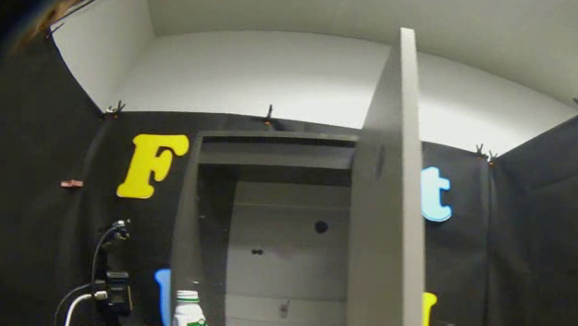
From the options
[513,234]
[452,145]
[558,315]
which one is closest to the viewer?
[558,315]

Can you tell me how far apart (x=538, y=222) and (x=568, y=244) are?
0.169m

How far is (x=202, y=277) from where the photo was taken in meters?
0.561

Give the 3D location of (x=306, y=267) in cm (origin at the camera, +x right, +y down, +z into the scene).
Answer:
(3.4, 28.7, 69.0)

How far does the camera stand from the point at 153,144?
3.429 feet

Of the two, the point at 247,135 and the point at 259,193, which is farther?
the point at 259,193

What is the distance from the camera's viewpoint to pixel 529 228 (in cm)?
74.7

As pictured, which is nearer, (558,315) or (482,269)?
(558,315)

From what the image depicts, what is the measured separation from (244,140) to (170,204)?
1.657 ft

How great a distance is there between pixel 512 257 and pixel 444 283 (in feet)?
0.933

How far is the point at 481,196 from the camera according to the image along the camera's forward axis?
1007 mm

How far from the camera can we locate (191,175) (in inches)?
21.80

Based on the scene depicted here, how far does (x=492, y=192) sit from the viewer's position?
40.22 inches

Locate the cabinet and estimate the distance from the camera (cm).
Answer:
[276,254], 71.1 cm

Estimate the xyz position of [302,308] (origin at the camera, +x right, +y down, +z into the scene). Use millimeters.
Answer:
(13, 394, 642)

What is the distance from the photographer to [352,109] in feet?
4.660

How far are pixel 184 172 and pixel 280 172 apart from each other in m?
0.493

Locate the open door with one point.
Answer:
(392, 236)

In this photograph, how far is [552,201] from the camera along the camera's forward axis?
67.8 cm
